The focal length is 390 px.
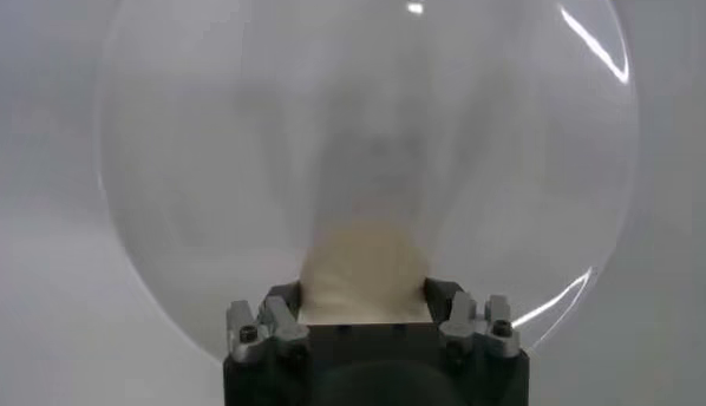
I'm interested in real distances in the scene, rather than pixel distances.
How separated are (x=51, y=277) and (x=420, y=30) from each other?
27.2 centimetres

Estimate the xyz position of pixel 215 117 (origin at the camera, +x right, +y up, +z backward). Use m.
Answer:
(-0.082, 0.051, -0.232)

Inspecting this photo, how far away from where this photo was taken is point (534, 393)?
27.4 centimetres

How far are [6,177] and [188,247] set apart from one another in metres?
0.11

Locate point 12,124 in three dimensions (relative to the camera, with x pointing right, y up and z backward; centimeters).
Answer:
(-19.9, 4.6, -22.6)

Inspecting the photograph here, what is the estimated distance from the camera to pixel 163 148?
225 millimetres

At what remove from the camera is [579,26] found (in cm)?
23.7

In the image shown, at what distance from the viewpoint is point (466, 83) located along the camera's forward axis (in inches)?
9.77

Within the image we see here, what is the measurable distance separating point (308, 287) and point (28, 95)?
7.79 inches

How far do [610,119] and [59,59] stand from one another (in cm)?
33.7

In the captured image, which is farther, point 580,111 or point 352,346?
point 580,111

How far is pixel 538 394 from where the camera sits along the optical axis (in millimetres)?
274

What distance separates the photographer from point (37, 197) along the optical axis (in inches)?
9.04

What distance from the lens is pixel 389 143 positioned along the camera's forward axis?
0.814ft

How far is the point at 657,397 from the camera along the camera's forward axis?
0.938ft

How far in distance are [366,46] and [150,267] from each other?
18.5cm

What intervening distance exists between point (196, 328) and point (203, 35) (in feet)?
0.56

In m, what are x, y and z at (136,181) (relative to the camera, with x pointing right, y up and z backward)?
(-0.124, 0.012, -0.222)

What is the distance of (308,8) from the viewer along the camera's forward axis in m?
0.23

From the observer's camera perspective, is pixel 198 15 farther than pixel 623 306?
No

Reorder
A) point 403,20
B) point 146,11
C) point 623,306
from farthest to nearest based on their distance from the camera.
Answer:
point 623,306 > point 403,20 > point 146,11

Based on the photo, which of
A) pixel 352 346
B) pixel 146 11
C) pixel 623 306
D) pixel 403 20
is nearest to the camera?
pixel 352 346

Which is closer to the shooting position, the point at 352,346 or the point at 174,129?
the point at 352,346
